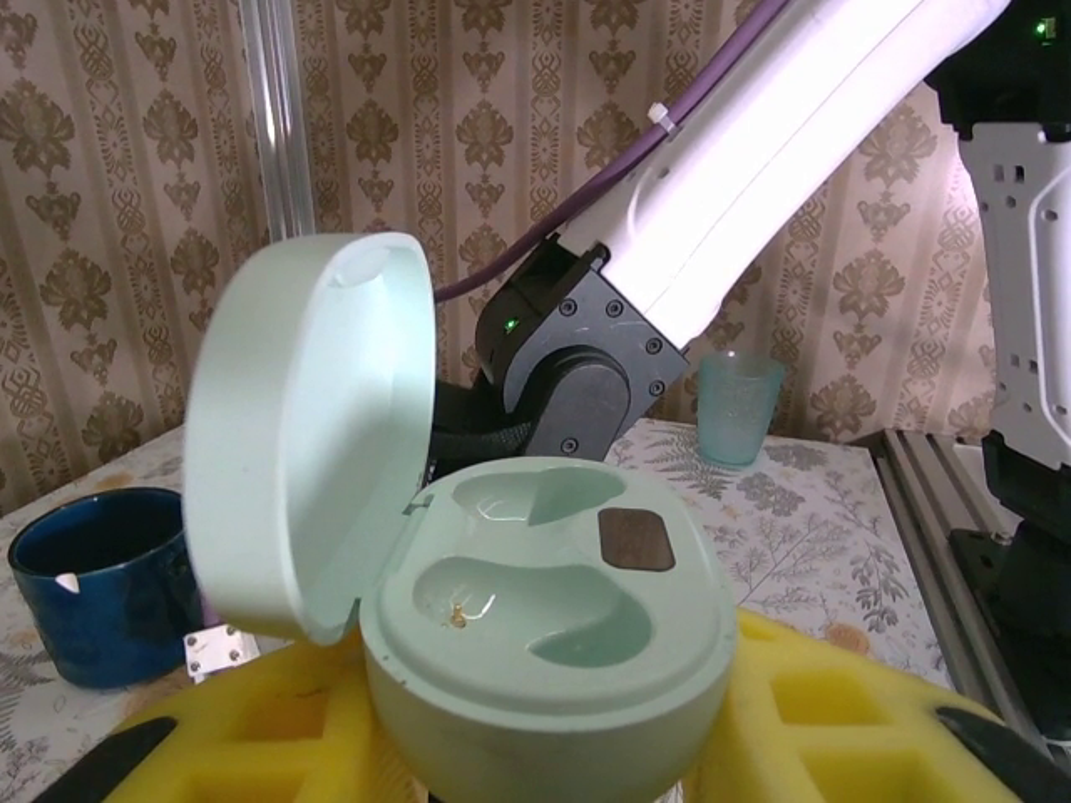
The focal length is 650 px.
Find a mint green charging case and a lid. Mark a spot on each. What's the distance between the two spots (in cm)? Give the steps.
Mint green charging case: pixel (307, 435), depth ≈ 7.0 cm
Lid: pixel (318, 377), depth ≈ 7.2 cm
Difference in the image plane ≈ 0.6 cm
Depth difference = 7.2 − 7.0 = 0.2 cm
Total distance = √(difference in the image plane² + depth difference²) = √(0.6² + 0.2²) = 0.6 cm
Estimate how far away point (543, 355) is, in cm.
23.7
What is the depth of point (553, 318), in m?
0.233
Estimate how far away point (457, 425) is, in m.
0.248
